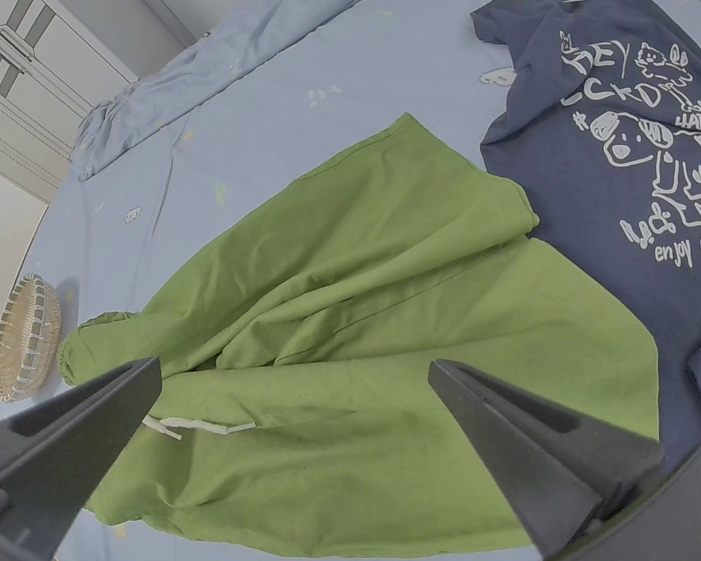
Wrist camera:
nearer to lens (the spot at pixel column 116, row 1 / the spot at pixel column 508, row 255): the spot at pixel column 508, row 255
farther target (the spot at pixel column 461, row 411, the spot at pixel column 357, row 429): the spot at pixel column 357, row 429
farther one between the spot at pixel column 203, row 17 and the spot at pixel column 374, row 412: the spot at pixel column 203, row 17
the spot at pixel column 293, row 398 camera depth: 17.7 cm
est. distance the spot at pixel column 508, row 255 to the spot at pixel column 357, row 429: 15.5 cm
